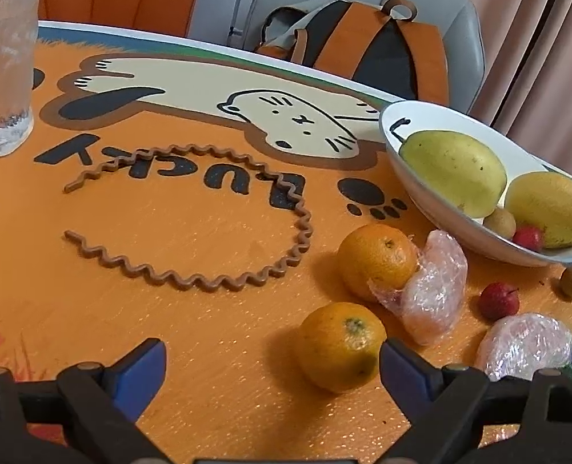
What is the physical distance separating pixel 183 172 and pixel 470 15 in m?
0.758

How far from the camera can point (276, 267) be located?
0.227 m

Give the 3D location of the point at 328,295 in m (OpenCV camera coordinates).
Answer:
(0.023, 0.033, 0.222)

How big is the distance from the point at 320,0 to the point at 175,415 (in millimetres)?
787

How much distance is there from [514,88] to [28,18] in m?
1.698

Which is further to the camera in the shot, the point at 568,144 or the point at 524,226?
the point at 568,144

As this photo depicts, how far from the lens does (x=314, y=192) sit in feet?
0.944

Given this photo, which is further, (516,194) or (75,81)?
(75,81)

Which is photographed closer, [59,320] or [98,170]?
[59,320]

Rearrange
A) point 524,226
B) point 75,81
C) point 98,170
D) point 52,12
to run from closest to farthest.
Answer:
1. point 98,170
2. point 524,226
3. point 75,81
4. point 52,12

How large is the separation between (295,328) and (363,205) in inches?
4.79

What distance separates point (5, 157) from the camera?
0.763 ft

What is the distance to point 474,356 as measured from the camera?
8.50 inches

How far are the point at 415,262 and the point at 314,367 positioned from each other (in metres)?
0.080

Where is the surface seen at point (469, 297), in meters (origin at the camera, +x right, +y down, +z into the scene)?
(0.118, 0.041, 0.252)

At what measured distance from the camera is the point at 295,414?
0.167 metres

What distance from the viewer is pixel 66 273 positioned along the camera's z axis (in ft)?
0.609

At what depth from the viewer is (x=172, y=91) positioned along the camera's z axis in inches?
13.72

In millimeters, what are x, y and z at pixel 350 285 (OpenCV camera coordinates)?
(33, 27, 218)

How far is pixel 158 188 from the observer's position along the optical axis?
24.9 centimetres

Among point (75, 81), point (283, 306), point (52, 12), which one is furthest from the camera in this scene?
point (52, 12)

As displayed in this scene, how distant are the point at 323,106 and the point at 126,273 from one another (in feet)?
0.902

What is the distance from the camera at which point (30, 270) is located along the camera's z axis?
0.180m
